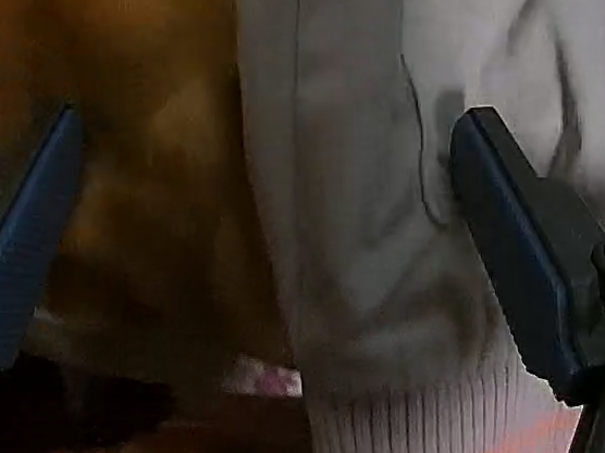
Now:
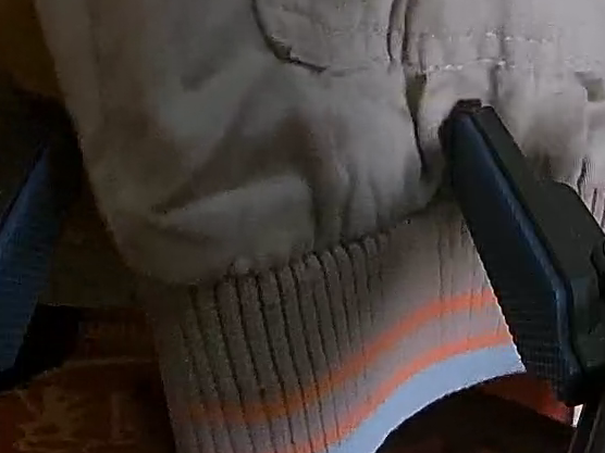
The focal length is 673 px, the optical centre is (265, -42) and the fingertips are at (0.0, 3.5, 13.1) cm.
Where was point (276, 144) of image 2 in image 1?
[434, 291]
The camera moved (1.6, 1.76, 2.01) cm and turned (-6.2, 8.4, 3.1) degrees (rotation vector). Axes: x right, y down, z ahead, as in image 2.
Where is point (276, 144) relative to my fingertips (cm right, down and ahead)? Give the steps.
In image 1: (434, 291)
Lens distortion: too large to triangulate
Estimated depth ≈ 9.6 cm
Right of the camera = (x − centre x) × depth ÷ focal length = (276 − 265) × 9.6 ÷ 673 = 0.2 cm
Down from the camera = (y − centre y) × depth ÷ focal length = (144 − (-42)) × 9.6 ÷ 673 = 2.7 cm
From the fingertips = (right, down, depth) − fingertips = (0.2, 2.7, 9.6) − (0.0, 3.5, 13.1) = (0.2, -0.8, -3.5) cm
If I closed now, would that point be between the fingertips? maybe
